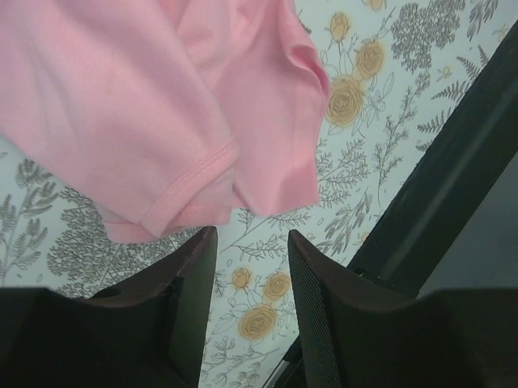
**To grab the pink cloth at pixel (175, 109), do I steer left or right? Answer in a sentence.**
From the hand's current position, the pink cloth at pixel (175, 109) is to the left.

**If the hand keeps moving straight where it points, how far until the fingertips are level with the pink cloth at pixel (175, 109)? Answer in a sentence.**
The remaining forward travel before the fingers are even with the pink cloth at pixel (175, 109) is 6.5 centimetres.

